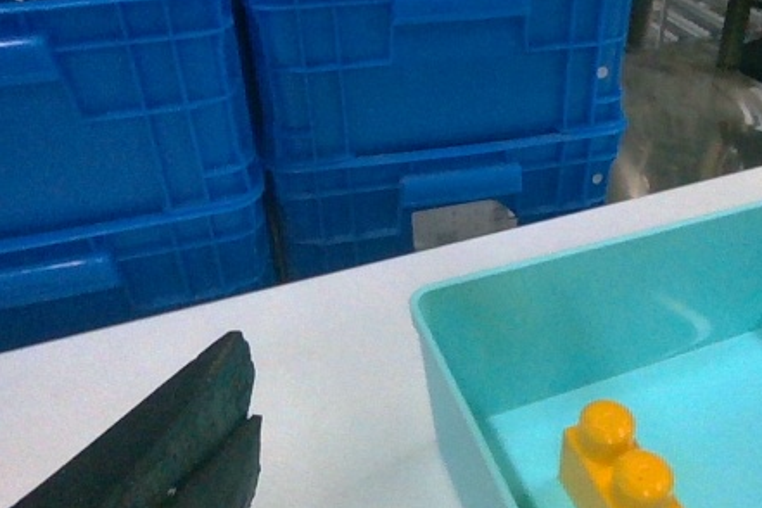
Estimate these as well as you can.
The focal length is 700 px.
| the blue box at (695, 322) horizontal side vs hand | right |
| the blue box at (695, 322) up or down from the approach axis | down |
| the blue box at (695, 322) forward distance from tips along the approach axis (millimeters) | 255 |
